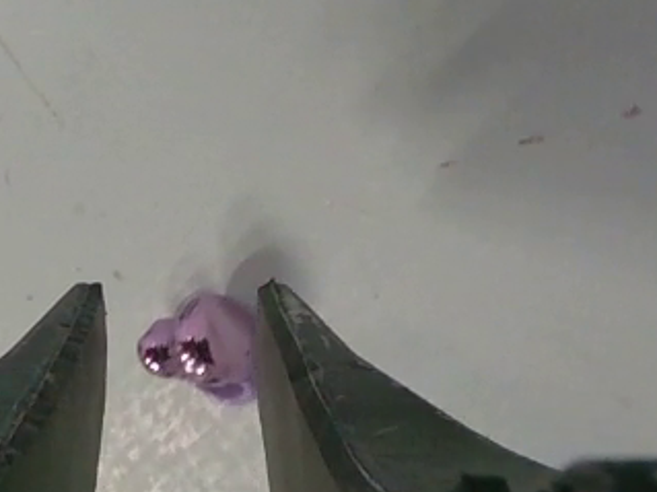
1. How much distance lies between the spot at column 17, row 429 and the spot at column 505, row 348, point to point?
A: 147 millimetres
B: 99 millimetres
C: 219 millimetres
B
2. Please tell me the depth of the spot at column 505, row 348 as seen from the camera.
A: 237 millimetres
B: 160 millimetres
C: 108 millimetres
B
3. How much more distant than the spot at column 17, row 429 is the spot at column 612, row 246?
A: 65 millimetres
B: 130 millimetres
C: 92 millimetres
A
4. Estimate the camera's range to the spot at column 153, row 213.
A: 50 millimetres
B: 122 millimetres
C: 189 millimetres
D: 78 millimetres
C
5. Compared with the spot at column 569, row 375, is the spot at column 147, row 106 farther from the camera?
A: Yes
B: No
A
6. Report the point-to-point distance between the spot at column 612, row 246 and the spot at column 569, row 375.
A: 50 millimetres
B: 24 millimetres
B
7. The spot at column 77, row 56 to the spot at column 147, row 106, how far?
21 millimetres
